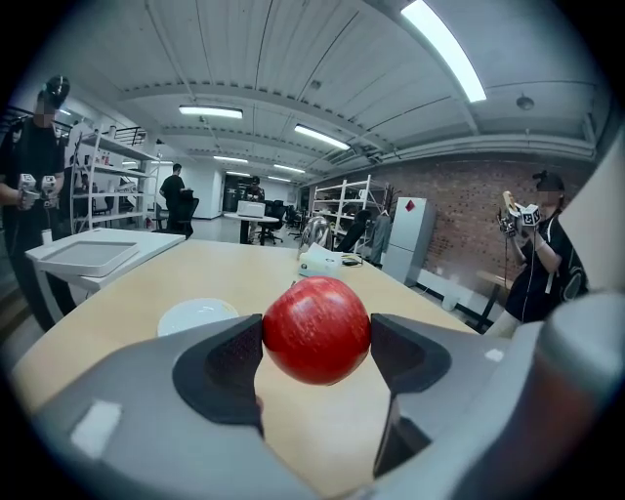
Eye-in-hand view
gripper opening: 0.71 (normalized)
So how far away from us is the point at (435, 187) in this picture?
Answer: Approximately 2.16 meters
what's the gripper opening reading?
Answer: the gripper opening reads 0.71.
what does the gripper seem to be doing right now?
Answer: it's holding a shiny red apple between its jaws above the table.
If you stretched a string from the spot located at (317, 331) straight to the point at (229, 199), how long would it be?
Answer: Approximately 6.09 meters
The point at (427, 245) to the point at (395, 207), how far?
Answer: Approximately 1.08 meters
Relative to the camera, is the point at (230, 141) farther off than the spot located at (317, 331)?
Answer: Yes
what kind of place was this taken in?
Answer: it looks like an open indoor workspace or lab with shelves and a brick wall.
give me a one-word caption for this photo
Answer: robotics
